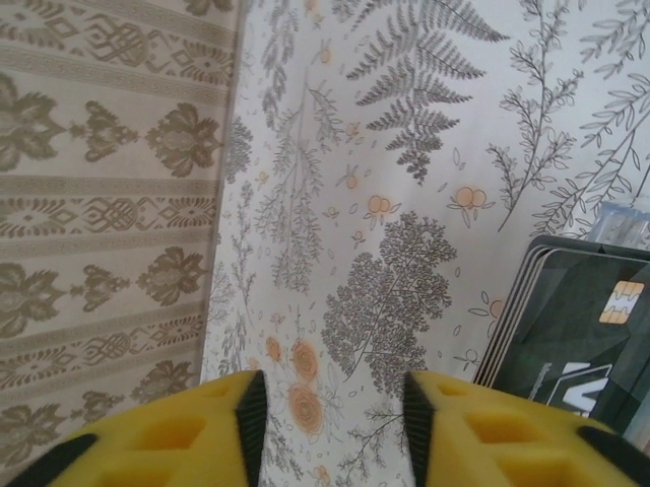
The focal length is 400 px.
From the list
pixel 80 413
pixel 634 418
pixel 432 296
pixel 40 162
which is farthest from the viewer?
pixel 80 413

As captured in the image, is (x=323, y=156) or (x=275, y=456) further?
(x=275, y=456)

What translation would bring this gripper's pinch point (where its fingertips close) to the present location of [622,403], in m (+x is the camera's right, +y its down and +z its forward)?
(0.077, 0.008, 0.011)

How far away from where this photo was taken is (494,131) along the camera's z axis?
7.77 inches

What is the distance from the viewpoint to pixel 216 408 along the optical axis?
72mm

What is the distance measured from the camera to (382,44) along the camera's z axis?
238mm

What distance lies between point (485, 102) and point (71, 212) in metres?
0.321

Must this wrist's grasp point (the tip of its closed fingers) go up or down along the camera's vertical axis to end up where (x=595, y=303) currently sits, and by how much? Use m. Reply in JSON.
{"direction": "up", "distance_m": 0.021}

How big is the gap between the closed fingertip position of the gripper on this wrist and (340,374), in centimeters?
20.4

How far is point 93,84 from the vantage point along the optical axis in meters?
0.301

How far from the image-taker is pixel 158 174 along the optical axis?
1.191 ft

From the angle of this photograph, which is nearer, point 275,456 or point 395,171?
point 395,171

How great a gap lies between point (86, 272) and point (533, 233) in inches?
14.00

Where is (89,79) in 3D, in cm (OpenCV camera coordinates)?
(-18.2, -12.5, 29.8)

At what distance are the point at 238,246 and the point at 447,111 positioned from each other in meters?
0.224

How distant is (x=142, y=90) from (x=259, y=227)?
14.9cm

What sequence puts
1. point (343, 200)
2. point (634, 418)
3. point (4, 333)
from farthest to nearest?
point (4, 333)
point (343, 200)
point (634, 418)

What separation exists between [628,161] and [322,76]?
0.189 m

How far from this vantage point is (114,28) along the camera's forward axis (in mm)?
297

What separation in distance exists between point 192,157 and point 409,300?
0.256 metres

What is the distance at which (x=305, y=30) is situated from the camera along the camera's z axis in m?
0.280

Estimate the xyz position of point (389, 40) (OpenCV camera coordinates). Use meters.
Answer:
(0.036, -0.122, 0.234)

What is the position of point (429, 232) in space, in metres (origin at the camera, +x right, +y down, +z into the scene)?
(0.058, -0.007, 0.228)

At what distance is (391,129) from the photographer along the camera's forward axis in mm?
239

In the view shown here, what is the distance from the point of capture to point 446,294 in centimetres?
22.4

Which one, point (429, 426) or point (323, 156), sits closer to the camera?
point (429, 426)

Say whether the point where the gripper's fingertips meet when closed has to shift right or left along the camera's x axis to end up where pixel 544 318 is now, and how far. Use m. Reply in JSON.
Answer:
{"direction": "right", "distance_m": 0.047}
